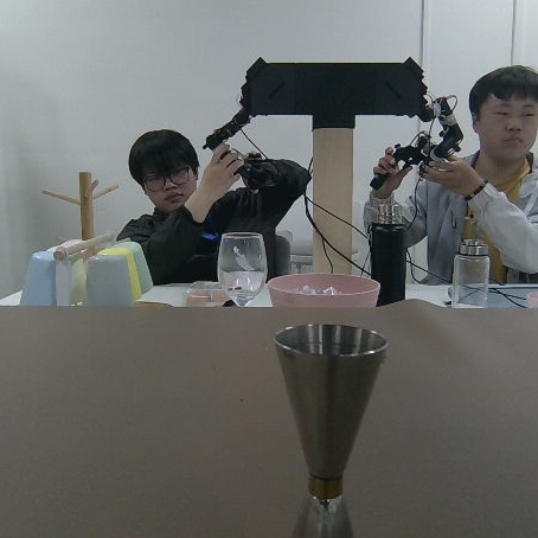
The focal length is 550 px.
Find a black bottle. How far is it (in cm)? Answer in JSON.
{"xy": [386, 232], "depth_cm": 109.1}
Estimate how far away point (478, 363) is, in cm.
54.2
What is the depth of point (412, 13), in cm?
254.9
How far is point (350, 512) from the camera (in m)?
0.303
